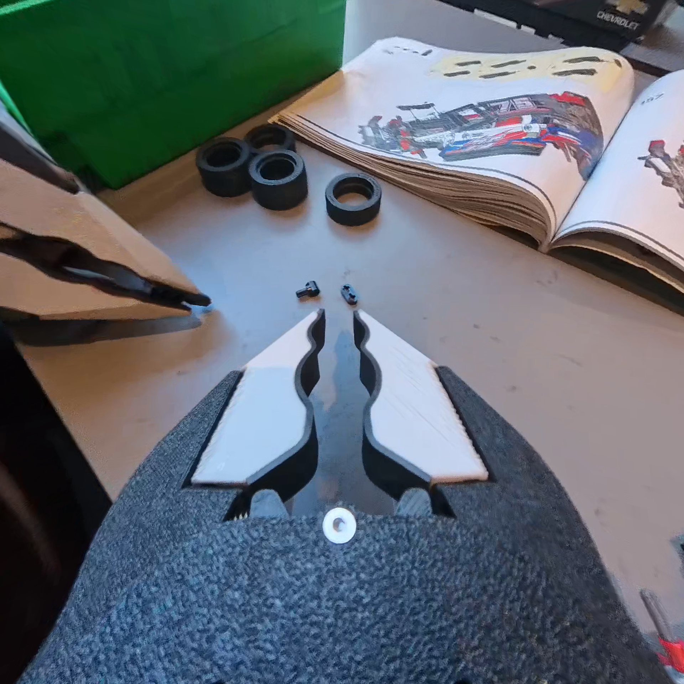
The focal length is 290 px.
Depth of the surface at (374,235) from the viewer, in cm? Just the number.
21.6
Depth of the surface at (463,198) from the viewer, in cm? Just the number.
21.1
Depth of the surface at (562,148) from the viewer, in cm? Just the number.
19.7
